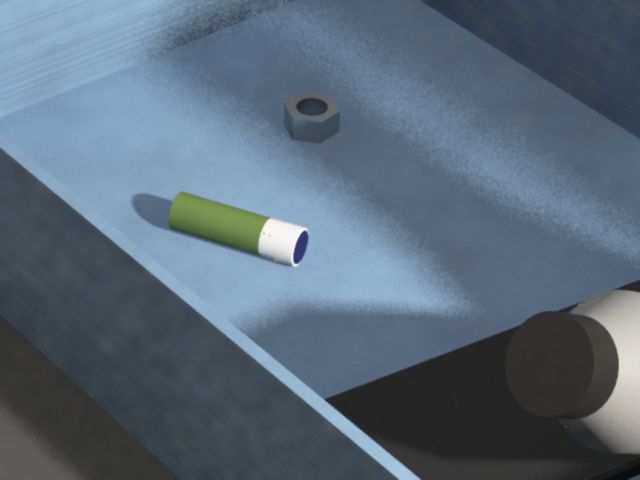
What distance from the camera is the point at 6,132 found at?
863 millimetres

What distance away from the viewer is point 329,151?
2.820 ft

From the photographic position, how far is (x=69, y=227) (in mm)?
711

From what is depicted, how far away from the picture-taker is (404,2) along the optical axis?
95.0cm

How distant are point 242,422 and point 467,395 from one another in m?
0.098

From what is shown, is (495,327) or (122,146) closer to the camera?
(495,327)

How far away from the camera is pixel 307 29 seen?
93.0 cm

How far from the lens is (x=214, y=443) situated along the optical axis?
68.8 cm

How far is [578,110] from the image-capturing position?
888 millimetres

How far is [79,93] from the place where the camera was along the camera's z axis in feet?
2.907

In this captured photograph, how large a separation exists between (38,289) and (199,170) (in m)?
0.119

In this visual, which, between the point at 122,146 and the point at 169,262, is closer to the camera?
the point at 169,262

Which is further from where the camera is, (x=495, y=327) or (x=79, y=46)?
(x=79, y=46)

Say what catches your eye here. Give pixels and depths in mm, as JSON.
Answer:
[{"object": "nut", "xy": [311, 117], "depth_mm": 859}]

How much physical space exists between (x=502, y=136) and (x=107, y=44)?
161 millimetres

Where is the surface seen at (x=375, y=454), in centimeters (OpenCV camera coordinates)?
(1.5, 5.9, 61.7)

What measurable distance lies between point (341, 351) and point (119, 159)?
0.139 meters

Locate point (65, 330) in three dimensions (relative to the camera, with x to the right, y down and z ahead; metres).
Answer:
(-0.085, 0.030, 0.742)
